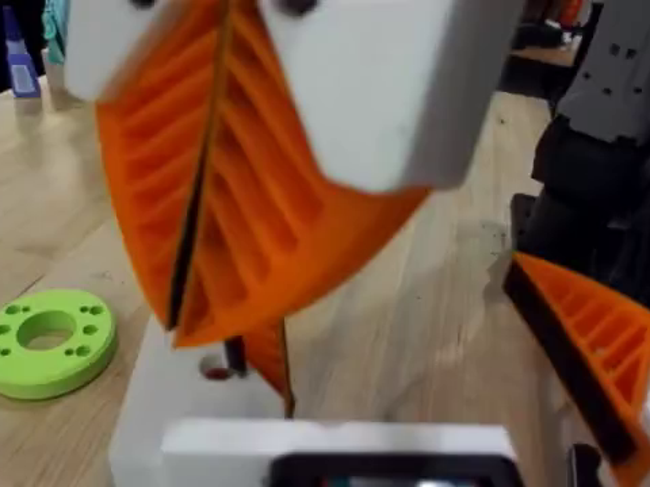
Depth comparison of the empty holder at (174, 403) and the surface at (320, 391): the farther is the surface at (320, 391).
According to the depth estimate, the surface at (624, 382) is 185 millimetres from the camera.
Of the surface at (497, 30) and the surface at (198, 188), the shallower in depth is the surface at (497, 30).
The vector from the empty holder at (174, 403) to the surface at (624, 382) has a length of 160 millimetres.
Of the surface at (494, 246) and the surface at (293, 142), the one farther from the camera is the surface at (494, 246).
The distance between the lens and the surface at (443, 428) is 108 millimetres.
